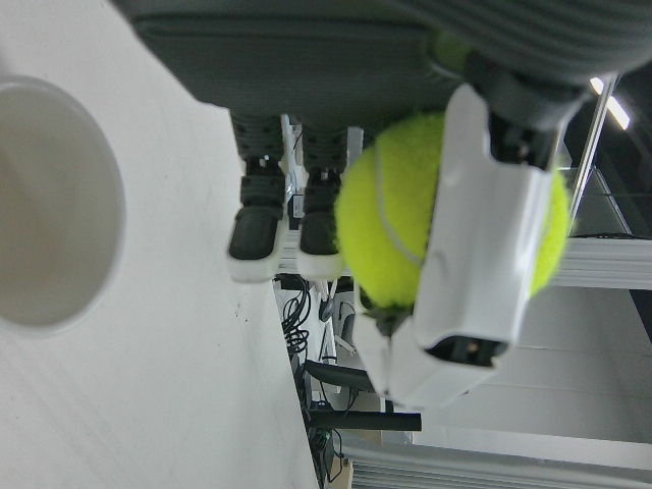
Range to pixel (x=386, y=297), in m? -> 0.106 m
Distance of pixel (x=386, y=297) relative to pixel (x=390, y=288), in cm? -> 0.3 cm
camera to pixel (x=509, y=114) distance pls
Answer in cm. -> 7.4 cm
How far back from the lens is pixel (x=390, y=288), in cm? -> 10.5 cm
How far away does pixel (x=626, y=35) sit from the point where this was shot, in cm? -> 6.0 cm
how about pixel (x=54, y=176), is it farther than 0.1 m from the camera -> Yes
